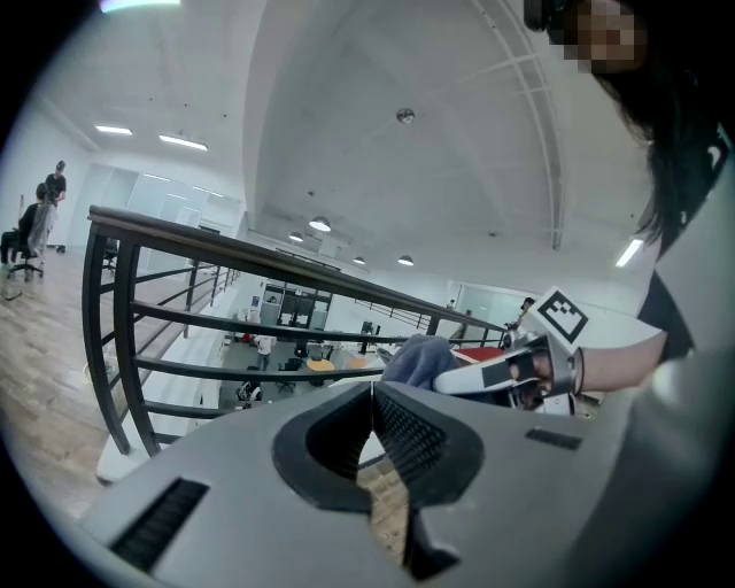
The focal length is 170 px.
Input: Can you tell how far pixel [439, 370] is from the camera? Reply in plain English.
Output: About 16.9 cm.
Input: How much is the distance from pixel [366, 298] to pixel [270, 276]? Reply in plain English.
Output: It's about 42.2 cm.
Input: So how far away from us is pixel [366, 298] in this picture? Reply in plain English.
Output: Close to 80.0 cm.
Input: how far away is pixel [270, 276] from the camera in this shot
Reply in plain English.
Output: Maybe 53.0 cm.
